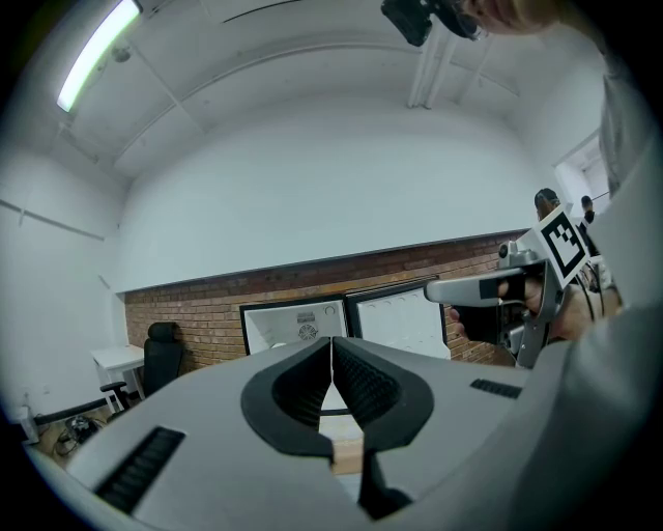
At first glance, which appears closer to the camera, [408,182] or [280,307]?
[280,307]

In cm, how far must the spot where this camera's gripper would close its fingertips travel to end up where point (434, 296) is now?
11.3

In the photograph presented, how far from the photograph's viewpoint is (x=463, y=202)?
2.736 feet

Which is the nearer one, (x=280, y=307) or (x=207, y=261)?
(x=280, y=307)

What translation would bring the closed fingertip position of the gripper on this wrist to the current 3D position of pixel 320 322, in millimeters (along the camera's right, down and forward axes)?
(-54, 226, 593)

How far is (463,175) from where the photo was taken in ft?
2.83

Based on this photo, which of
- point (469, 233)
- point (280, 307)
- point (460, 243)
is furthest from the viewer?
point (460, 243)

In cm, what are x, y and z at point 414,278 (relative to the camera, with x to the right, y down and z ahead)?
(52.7, 10.0, 90.6)

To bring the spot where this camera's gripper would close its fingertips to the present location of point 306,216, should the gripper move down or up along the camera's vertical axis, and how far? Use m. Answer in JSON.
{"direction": "up", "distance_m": 0.321}

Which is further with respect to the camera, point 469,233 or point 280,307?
point 469,233

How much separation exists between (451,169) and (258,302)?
1647mm

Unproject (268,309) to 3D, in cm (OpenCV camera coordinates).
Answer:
(-22.2, 17.0, 52.9)

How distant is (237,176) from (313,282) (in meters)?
0.94

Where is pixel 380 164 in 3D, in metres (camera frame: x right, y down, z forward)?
(0.328, -0.642, 0.899)

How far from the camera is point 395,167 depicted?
89.1 centimetres

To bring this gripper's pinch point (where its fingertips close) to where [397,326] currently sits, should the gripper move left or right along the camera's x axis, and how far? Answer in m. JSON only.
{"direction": "right", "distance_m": 0.221}

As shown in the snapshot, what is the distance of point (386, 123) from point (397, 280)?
3.961 ft

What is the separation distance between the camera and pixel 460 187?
850 mm

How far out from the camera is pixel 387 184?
0.88 meters

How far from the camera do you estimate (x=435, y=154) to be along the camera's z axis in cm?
89.5

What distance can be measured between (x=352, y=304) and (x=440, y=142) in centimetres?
142.8

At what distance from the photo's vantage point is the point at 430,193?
0.85 metres

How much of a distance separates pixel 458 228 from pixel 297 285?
108.0 centimetres

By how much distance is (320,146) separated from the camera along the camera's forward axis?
94.8 cm

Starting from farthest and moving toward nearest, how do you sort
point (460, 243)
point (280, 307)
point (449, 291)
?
point (460, 243) → point (280, 307) → point (449, 291)

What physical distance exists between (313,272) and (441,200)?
3.112 ft

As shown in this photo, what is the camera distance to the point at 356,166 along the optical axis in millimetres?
906
